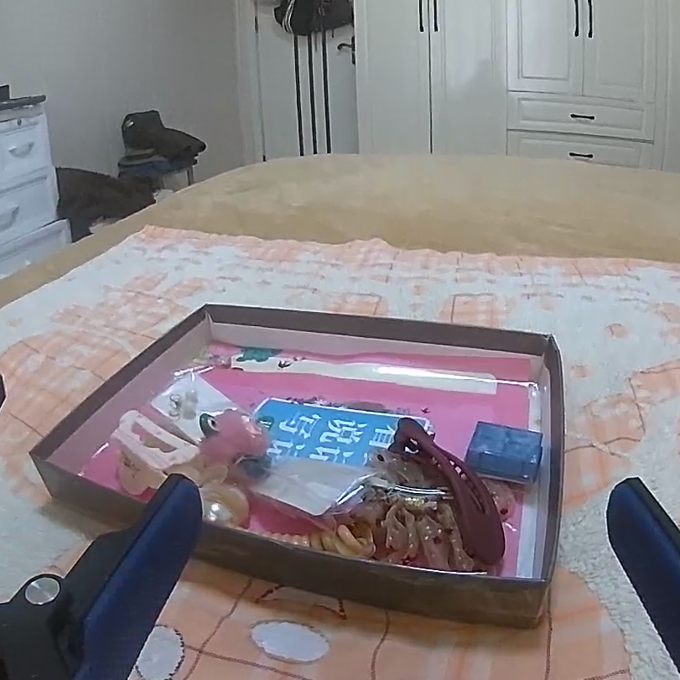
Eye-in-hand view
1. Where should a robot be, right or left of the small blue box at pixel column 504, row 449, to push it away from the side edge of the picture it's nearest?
right
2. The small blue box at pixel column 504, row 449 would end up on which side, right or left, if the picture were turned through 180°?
left
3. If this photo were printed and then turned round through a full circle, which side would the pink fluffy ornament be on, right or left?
left
